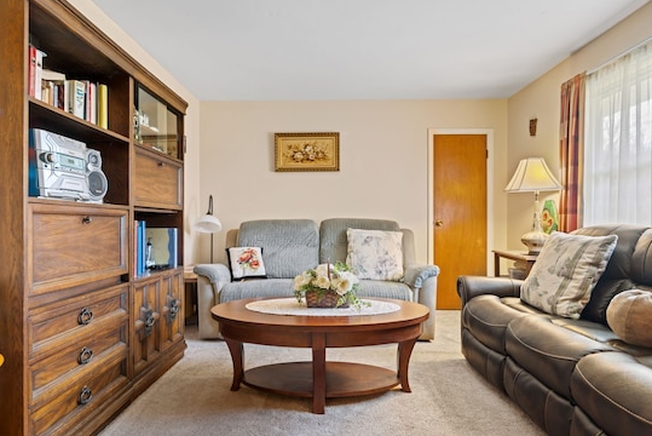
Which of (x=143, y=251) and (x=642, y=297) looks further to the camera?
(x=143, y=251)

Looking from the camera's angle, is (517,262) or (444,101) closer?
(517,262)

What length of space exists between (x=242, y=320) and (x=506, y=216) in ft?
11.9

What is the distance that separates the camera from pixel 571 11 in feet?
9.94

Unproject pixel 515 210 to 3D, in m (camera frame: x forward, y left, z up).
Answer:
(4.83, -1.95, 0.08)

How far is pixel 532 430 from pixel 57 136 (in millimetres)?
2409

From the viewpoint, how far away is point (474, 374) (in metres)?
2.91

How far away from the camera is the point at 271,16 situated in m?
3.05

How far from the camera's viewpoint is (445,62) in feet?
13.0

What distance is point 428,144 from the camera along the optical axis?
507 cm

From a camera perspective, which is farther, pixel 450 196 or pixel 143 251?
pixel 450 196

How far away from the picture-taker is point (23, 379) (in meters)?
1.55

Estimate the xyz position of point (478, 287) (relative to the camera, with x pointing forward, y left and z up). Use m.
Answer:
(3.07, -1.00, -0.46)

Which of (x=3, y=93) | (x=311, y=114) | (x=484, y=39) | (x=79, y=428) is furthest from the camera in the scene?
(x=311, y=114)

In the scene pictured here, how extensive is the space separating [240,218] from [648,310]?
3.87 meters

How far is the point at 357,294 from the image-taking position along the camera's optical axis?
3701 mm

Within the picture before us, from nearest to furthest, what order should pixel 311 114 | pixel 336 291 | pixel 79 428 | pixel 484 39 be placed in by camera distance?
pixel 79 428, pixel 336 291, pixel 484 39, pixel 311 114

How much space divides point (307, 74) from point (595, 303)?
294cm

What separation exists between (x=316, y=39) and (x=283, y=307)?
1.97 m

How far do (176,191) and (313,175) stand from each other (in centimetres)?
207

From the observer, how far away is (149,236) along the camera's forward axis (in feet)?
10.0

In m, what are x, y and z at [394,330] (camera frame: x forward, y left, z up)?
(2.37, -0.35, -0.57)

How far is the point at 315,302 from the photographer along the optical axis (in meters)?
2.69
